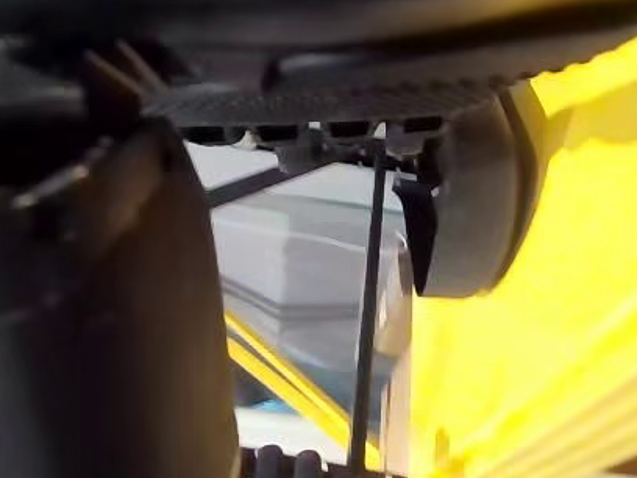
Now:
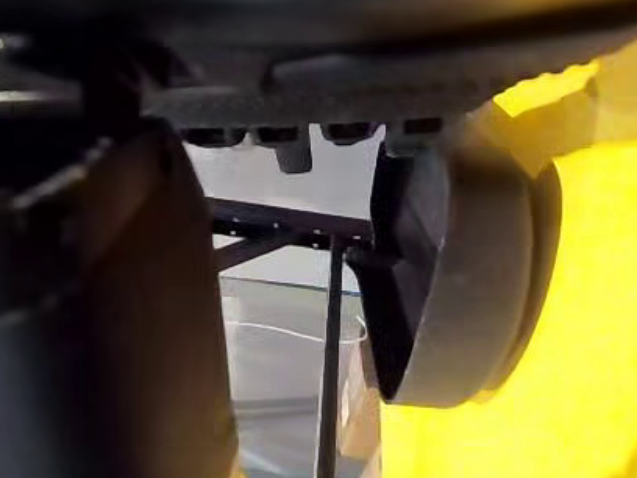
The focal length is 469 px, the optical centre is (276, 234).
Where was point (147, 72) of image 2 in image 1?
on the gripper
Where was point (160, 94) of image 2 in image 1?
on the gripper
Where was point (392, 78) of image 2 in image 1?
on the gripper
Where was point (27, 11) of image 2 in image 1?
on the gripper
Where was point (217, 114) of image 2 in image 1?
on the gripper
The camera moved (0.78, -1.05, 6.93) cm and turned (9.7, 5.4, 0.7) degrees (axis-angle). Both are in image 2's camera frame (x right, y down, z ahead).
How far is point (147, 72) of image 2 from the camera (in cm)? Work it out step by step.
In image 1: it moves with the camera, so can't triangulate
Depth ≈ 5.8 cm
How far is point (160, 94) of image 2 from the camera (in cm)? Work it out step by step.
In image 1: it moves with the camera, so can't triangulate
Depth ≈ 6.3 cm
